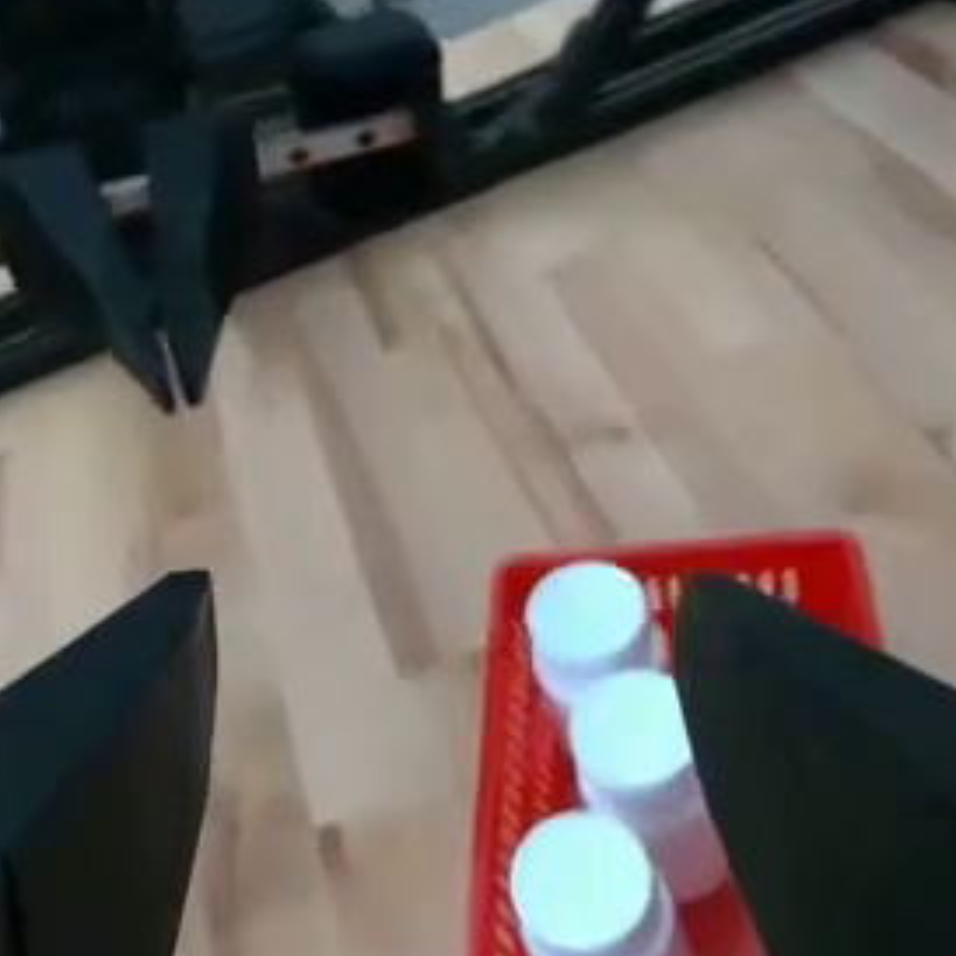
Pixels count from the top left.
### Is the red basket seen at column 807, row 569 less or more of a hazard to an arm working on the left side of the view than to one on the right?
less

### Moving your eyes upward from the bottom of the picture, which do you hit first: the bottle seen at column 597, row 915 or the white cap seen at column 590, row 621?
the bottle

